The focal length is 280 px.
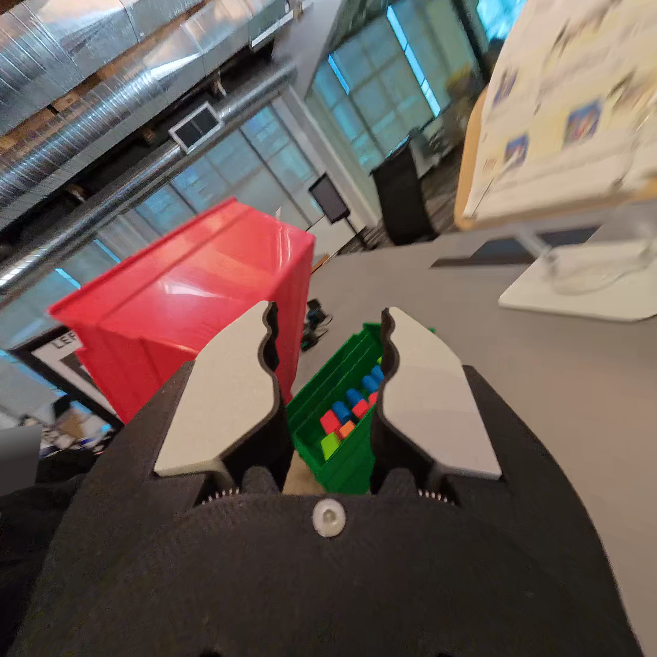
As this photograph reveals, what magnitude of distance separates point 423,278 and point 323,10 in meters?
4.28

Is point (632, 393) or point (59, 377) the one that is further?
point (59, 377)

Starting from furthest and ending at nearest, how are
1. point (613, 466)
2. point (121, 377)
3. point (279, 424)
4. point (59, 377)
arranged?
point (59, 377) → point (613, 466) → point (121, 377) → point (279, 424)

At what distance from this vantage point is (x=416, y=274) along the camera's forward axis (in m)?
0.90

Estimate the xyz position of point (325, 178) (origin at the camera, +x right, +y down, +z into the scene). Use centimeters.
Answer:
(-2.3, -105.1, 193.6)

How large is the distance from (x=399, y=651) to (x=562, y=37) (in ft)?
2.05

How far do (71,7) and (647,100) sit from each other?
3228 mm

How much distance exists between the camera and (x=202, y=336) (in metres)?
0.17

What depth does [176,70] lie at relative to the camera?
268.2 centimetres

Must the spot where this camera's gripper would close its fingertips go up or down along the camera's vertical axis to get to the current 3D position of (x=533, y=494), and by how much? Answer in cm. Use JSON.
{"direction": "down", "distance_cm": 4.4}

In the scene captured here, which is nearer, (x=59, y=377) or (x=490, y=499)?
(x=490, y=499)

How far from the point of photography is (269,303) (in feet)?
0.40

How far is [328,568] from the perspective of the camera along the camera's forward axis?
43mm

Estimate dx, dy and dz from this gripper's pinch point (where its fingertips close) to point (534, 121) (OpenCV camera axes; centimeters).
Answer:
(29.8, -28.9, 25.5)

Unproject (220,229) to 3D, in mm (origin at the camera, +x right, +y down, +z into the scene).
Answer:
(-100, -92, 256)

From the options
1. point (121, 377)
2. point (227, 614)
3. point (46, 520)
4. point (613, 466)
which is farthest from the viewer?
point (46, 520)

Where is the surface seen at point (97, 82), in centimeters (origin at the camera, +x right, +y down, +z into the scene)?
(-214.9, -228.6, 255.9)

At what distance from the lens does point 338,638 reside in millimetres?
37

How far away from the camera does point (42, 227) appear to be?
3850mm

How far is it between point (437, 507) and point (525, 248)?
29.55 inches

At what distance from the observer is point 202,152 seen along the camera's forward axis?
467.0 centimetres

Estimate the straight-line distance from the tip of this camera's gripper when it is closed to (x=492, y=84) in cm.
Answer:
58.8

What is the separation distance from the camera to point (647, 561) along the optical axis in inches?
8.57

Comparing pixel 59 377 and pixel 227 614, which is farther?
pixel 59 377

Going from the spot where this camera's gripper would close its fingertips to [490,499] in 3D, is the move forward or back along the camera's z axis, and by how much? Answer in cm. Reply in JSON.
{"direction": "back", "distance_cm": 8.7}

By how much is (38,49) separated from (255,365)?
10.544 ft

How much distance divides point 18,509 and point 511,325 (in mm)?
797
